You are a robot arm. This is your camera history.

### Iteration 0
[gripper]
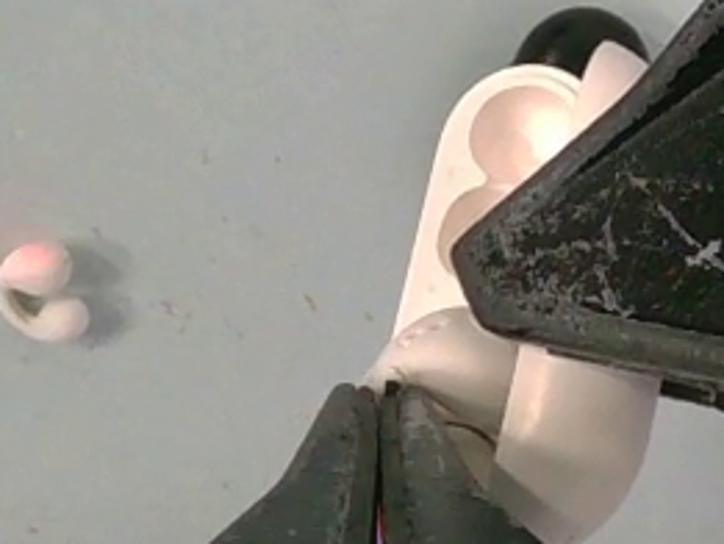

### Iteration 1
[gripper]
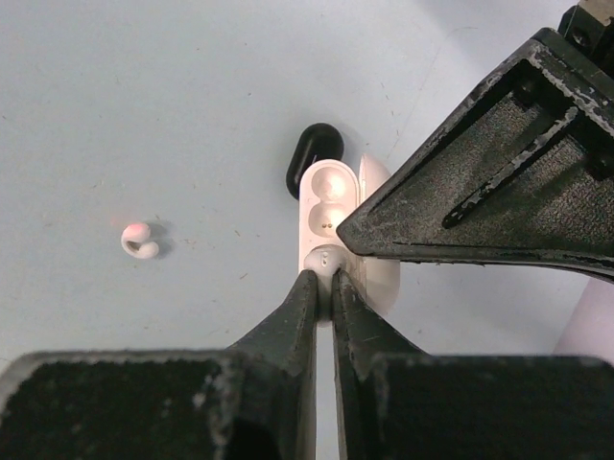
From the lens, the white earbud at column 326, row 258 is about 14cm away.
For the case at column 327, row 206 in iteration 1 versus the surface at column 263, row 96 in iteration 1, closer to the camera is the case at column 327, row 206 in iteration 1.
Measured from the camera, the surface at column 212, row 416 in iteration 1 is 3cm away.
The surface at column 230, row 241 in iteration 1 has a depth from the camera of 34cm.
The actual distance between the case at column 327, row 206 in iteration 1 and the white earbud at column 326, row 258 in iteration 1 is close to 3cm.
